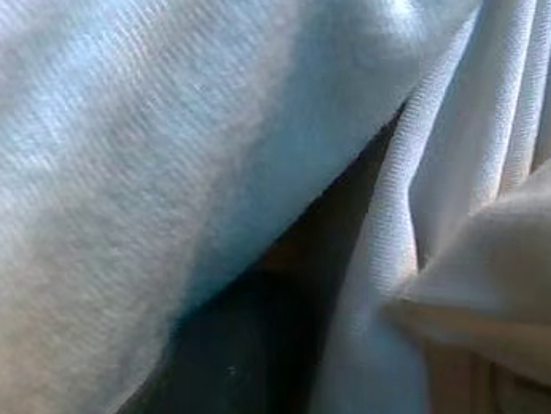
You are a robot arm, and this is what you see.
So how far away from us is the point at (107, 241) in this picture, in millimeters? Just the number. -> 63
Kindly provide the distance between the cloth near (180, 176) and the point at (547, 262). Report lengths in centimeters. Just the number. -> 3.6
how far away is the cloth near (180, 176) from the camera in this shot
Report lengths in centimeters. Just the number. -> 6.3
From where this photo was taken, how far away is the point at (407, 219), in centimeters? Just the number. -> 7.4
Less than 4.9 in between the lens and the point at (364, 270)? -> Yep
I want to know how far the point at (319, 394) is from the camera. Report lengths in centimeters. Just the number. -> 7.8
